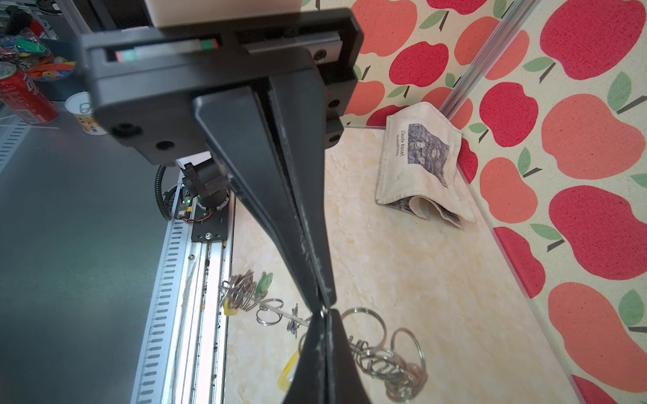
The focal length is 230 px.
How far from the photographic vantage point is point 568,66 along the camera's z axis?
0.51m

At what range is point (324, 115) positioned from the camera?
0.08 meters

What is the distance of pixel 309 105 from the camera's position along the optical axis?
81 millimetres

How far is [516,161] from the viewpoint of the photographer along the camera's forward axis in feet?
2.07

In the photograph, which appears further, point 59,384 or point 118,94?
point 59,384

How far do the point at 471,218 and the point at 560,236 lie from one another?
18.3 cm

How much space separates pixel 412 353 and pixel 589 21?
0.76 m

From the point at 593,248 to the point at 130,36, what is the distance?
2.555ft

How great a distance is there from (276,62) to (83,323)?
1.834ft

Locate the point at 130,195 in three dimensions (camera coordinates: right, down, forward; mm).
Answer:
(-430, -16, 516)

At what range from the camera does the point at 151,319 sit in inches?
16.62

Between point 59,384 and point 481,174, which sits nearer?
point 59,384

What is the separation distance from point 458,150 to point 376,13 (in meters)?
0.47

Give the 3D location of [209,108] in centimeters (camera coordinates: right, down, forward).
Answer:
(-3.5, -2.7, 7.0)

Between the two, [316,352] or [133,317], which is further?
[133,317]

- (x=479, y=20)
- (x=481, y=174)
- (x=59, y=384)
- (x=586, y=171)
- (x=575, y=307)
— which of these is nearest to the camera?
(x=59, y=384)

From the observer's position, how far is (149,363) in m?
0.39

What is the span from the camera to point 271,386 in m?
0.41

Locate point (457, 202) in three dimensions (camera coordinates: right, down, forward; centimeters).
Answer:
(36.9, -0.1, 63.5)

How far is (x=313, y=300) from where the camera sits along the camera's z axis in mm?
86

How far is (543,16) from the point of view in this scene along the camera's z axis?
21.47 inches

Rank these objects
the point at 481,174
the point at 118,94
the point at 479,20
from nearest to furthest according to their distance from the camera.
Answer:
the point at 118,94 → the point at 479,20 → the point at 481,174

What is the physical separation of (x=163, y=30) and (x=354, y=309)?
50.8 centimetres
